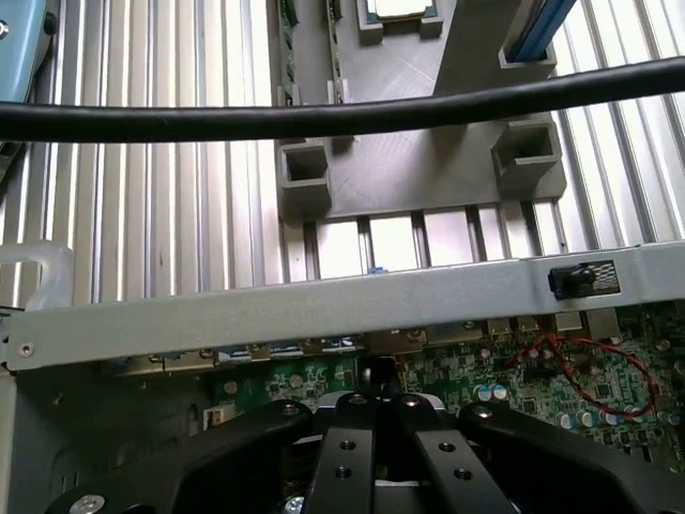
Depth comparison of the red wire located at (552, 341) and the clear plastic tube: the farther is the red wire.
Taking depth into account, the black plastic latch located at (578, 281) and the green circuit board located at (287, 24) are 31 centimeters apart.
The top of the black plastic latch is 18 centimeters above the table.
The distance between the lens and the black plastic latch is 12 centimeters.
